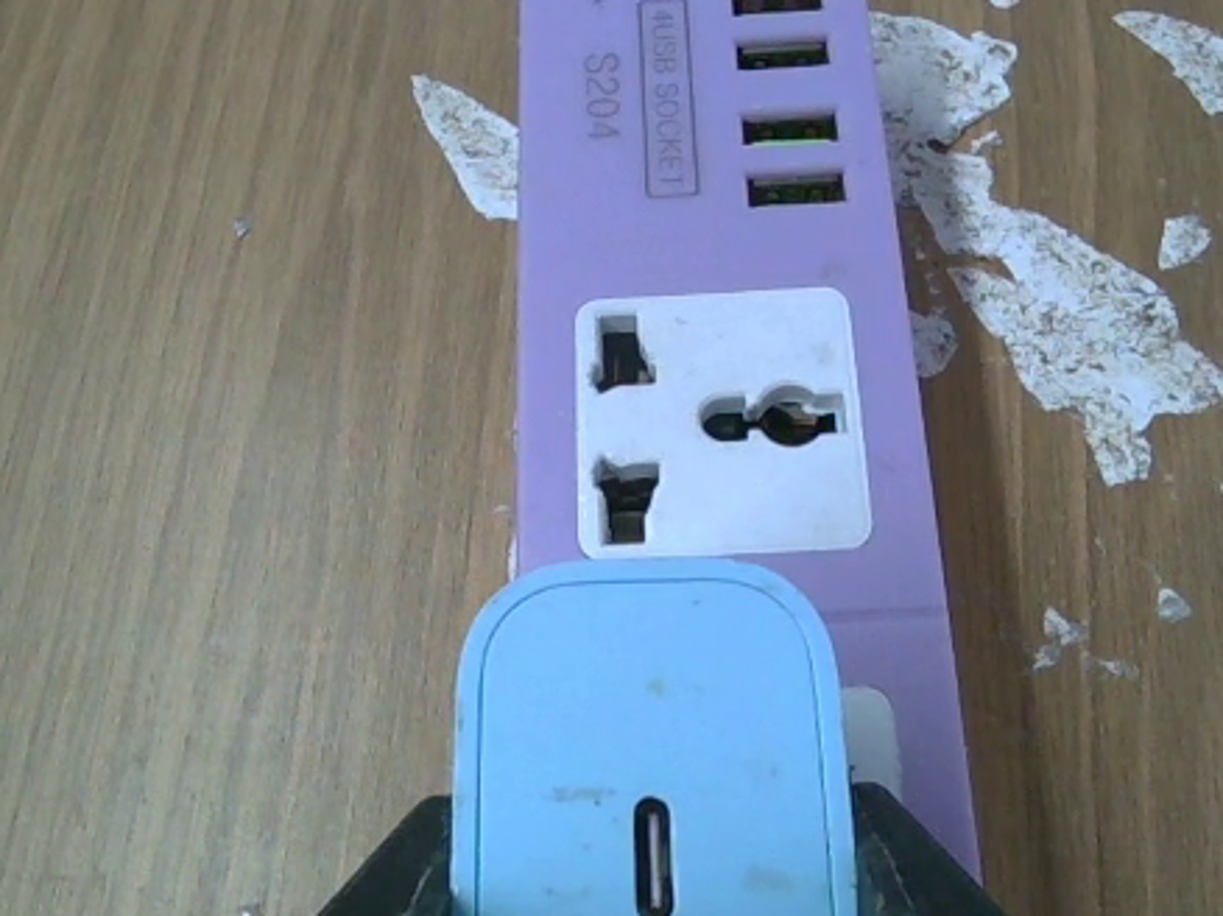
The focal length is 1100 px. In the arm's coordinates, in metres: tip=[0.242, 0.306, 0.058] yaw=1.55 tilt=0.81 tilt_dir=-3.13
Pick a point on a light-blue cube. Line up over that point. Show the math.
Light-blue cube: pixel (654, 881)
Where the gripper would land: (654, 854)
Gap right in the picture ~ 0.000 m
Gap up in the picture ~ -0.002 m
Picture right, in the arm's axes = (cos(yaw), sin(yaw)) = (cos(1.55), sin(1.55)) = (0.021, 1.000)
Picture up, in the arm's axes = (-sin(yaw), cos(yaw)) = (-1.000, 0.021)
Move = gap right * picture right + gap up * picture up = 0.000 * (0.021, 1.000) + (-0.002) * (-1.000, 0.021) = (0.002, 0.000) m
New position = tip + move = (0.242, 0.306) + (0.002, 0.000) = (0.244, 0.306) m
Distance to move = sqrt(0.002**2 + 0.000**2) = 0.002 m
Already lined up (within 0.02 m)? 0.002 < 0.02, so yes
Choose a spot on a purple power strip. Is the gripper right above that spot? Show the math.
Purple power strip: pixel (716, 336)
Where the gripper would land: (654, 854)
Gap right in the picture ~ 0.007 m
Gap up in the picture ~ 0.060 m
Picture right, in the arm's axes = (cos(yaw), sin(yaw)) = (cos(1.55), sin(1.55)) = (0.021, 1.000)
Picture up, in the arm's axes = (-sin(yaw), cos(yaw)) = (-1.000, 0.021)
Move = gap right * picture right + gap up * picture up = 0.007 * (0.021, 1.000) + 0.060 * (-1.000, 0.021) = (-0.060, 0.008) m
New position = tip + move = (0.242, 0.306) + (-0.060, 0.008) = (0.182, 0.314) m
Distance to move = sqrt((-0.060)**2 + 0.008**2) = 0.061 m
Lined up (within 0.02 m)? 0.061 >= 0.02, so no
